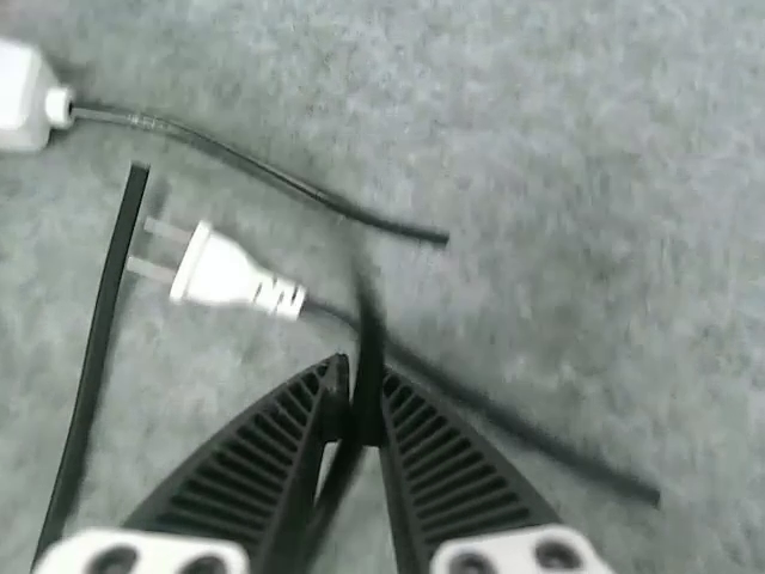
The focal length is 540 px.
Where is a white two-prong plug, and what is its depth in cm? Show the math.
Position in the image: (216, 275)
Opposite edges: (212, 305), (223, 235)
Size in the image = √((223 − 212)² + (305 − 235)²) = 71 px
Actual size ≈ 2.2 cm
Distance from the camera = focal length × actual size / size in the image = 540 × 2.2 / 71 = 16.7 cm
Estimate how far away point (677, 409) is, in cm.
18.4
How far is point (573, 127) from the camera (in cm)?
20.8
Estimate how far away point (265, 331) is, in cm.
17.2
